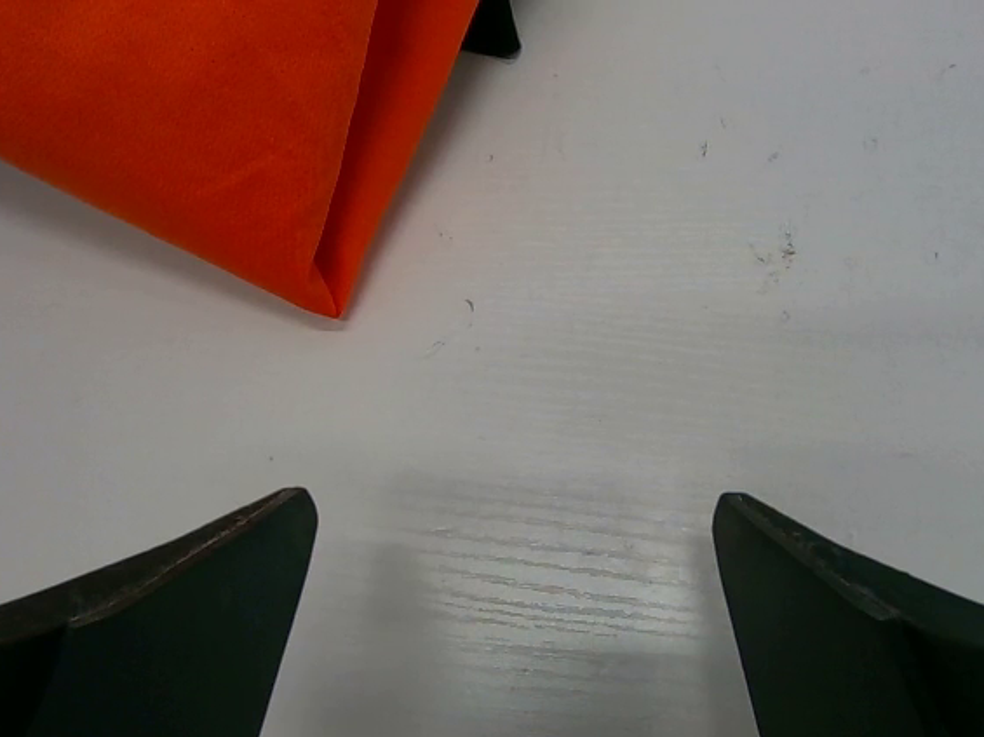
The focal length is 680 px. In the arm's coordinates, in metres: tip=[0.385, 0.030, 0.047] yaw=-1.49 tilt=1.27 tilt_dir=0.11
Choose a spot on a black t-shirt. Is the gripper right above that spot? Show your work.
Black t-shirt: pixel (495, 27)
Spot straight below the gripper: (529, 540)
Gap right in the picture ≈ -0.013 m
Gap up in the picture ≈ 0.174 m
Picture right, in the arm's axes = (cos(yaw), sin(yaw)) = (cos(-1.49), sin(-1.49)) = (0.081, -0.997)
Picture up, in the arm's axes = (-sin(yaw), cos(yaw)) = (0.997, 0.081)
Move = gap right × picture right + gap up × picture up = -0.013 × (0.081, -0.997) + 0.174 × (0.997, 0.081) = (0.172, 0.027) m
Target = tip + move = (0.385, 0.030) + (0.172, 0.027) = (0.557, 0.057) m
Length of the move = √(0.172² + 0.027²) = 0.174 m
Lined up (within 0.02 m)? 0.174 ≥ 0.02, so no
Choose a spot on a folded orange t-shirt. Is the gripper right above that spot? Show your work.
Folded orange t-shirt: pixel (216, 122)
Spot straight below the gripper: (529, 540)
Gap right in the picture ≈ -0.076 m
Gap up in the picture ≈ 0.095 m
Picture right, in the arm's axes = (cos(yaw), sin(yaw)) = (cos(-1.49), sin(-1.49)) = (0.081, -0.997)
Picture up, in the arm's axes = (-sin(yaw), cos(yaw)) = (0.997, 0.081)
Move = gap right × picture right + gap up × picture up = -0.076 × (0.081, -0.997) + 0.095 × (0.997, 0.081) = (0.089, 0.083) m
Target = tip + move = (0.385, 0.030) + (0.089, 0.083) = (0.474, 0.113) m
Length of the move = √(0.089² + 0.083²) = 0.122 m
Lined up (within 0.02 m)? 0.122 ≥ 0.02, so no
